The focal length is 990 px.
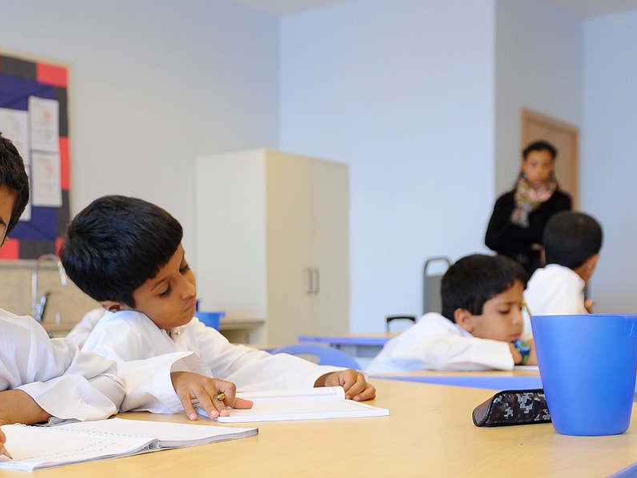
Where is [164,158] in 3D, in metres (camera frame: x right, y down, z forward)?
(-0.91, -0.47, 5.77)

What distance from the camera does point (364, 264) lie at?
6364mm

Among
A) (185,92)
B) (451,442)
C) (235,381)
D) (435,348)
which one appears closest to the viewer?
(451,442)

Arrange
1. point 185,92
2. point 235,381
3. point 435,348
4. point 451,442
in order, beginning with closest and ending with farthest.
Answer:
point 451,442 → point 235,381 → point 435,348 → point 185,92

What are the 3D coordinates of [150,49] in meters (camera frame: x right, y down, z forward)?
(-0.98, -1.11, 5.69)

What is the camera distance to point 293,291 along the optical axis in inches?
230

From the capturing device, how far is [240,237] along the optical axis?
571cm

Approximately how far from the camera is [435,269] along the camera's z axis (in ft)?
19.9

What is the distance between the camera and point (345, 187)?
21.1ft

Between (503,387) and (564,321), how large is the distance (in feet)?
2.38

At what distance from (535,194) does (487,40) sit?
1203mm

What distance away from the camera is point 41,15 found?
508 centimetres

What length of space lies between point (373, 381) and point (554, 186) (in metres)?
3.71

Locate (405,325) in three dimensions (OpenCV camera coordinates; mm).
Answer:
(521, 527, 6145)

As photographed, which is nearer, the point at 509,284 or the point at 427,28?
the point at 509,284

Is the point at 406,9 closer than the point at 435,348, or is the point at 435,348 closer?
the point at 435,348

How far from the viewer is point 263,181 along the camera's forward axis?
5.59 meters

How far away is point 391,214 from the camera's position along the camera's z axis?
6.26 metres

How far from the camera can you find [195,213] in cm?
600

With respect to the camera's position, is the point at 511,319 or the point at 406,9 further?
the point at 406,9

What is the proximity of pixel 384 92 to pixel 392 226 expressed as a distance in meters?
0.85

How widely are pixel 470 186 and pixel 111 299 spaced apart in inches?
178

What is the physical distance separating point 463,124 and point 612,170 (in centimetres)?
146
